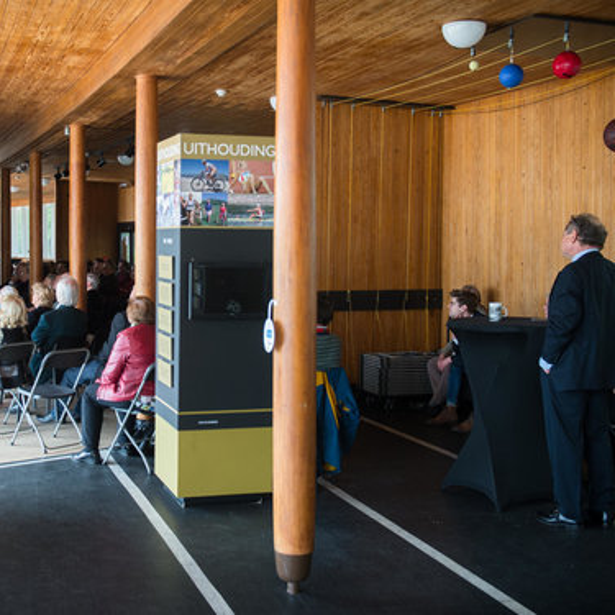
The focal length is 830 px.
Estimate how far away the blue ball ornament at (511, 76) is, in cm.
593.4
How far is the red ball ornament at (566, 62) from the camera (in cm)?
565.6
